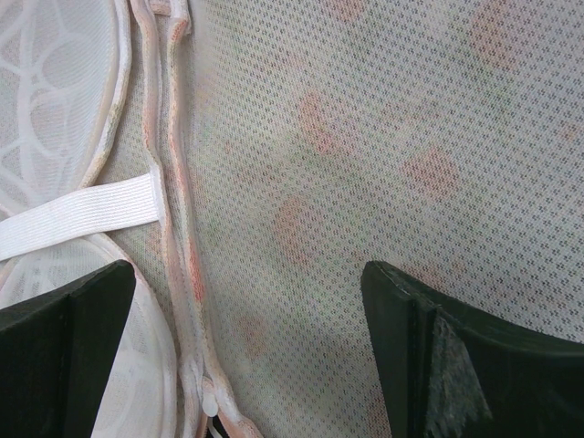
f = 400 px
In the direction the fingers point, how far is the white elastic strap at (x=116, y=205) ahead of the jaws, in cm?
4.2 centimeters

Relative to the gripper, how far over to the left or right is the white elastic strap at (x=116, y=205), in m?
left 0.062 meters

